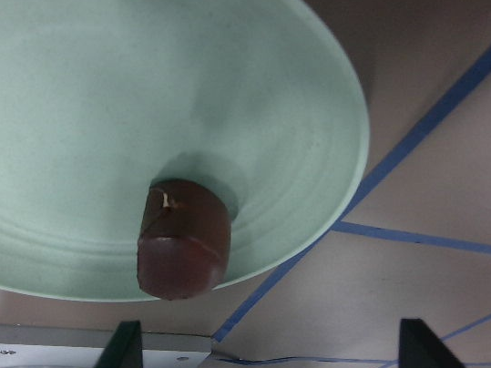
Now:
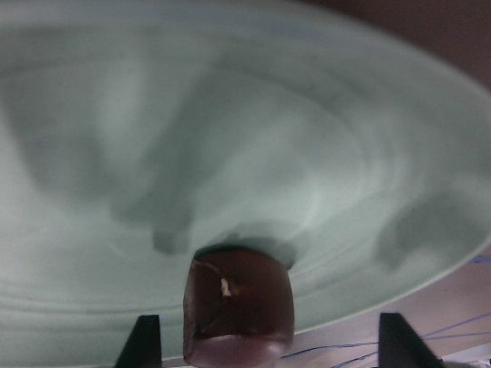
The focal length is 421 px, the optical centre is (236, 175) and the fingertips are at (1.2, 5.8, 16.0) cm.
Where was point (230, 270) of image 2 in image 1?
[173, 192]
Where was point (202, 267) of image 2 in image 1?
[153, 191]
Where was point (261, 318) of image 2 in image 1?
[194, 228]
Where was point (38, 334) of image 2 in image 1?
[21, 261]
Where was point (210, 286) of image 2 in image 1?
[156, 203]
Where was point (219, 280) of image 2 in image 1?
[162, 195]
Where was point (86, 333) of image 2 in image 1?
[63, 268]
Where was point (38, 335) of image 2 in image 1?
[21, 262]
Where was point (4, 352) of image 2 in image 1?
out of view
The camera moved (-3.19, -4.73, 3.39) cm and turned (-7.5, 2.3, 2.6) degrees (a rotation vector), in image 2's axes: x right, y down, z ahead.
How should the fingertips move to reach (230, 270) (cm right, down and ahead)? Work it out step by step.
In image 1: (173, 192)
Lens distortion: small
With the camera's turn undone = (173, 192) rotated by (7.5, -2.3, -2.6) degrees = (155, 140)
Disparity in y = 140 − 270 = -130 px
Pixels from centre = 140 − 175 = -35 px
Depth = (focal length × move down − pixels from centre × move ahead) / disparity = (421 × (-4.73) − (-35) × 3.39) / (-130) = (-1991.33 − (-118.65)) / (-130) = -1872.68 / (-130) = 14.4 cm
Right of the camera = (x − centre x) × depth / focal length = (230 − 236) × 14.4 / 421 = -0.2 cm
Down from the camera = (y − centre y) × depth / focal length = (270 − 175) × 14.4 / 421 = 3.2 cm
From the fingertips = (right, down, depth) − fingertips = (-0.2, 3.2, 14.4) − (1.2, 5.8, 16.0) = (-1.4, -2.6, -1.6) cm
Would closing now pinch that exact spot? no
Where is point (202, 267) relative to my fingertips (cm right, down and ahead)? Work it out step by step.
In image 1: (153, 191)
Lens distortion: small
With the camera's turn undone = (153, 191) rotated by (7.5, -2.3, -2.6) degrees = (135, 140)
Disparity in y = 140 − 267 = -127 px
Pixels from centre = 140 − 175 = -35 px
Depth = (focal length × move down − pixels from centre × move ahead) / disparity = (421 × (-4.73) − (-35) × 3.39) / (-127) = (-1991.33 − (-118.65)) / (-127) = -1872.68 / (-127) = 14.7 cm
Right of the camera = (x − centre x) × depth / focal length = (202 − 236) × 14.7 / 421 = -1.2 cm
Down from the camera = (y − centre y) × depth / focal length = (267 − 175) × 14.7 / 421 = 3.2 cm
From the fingertips = (right, down, depth) − fingertips = (-1.2, 3.2, 14.7) − (1.2, 5.8, 16.0) = (-2.4, -2.6, -1.3) cm
Would closing now pinch that exact spot? no
